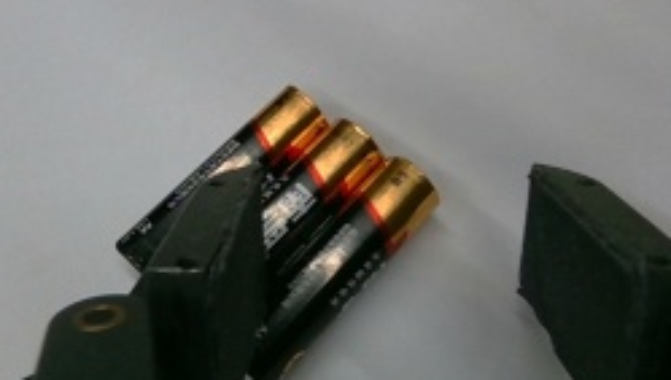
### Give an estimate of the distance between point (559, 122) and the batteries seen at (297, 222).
62 mm

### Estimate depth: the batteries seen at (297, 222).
114 mm

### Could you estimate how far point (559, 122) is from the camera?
128 mm

